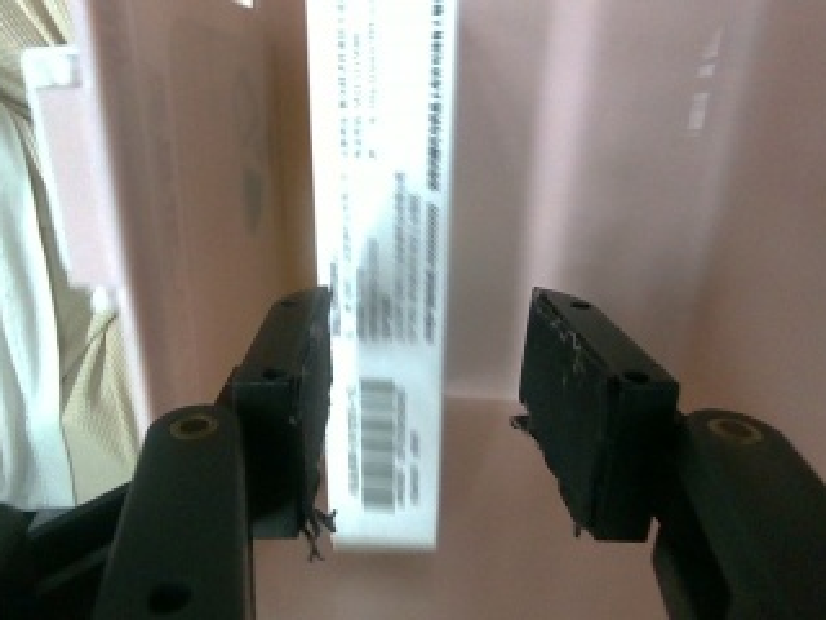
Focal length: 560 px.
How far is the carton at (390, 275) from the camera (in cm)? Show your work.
Actual size ≈ 2.8 cm
Edges: (318, 275), (447, 275)
Apparent size = 447 − 318 = 129 px
Depth = focal length × actual size / apparent size = 560 × 2.8 / 129 = 12.2 cm
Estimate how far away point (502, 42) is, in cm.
18.5
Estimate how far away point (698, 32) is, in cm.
17.7
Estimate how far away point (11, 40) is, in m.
0.226
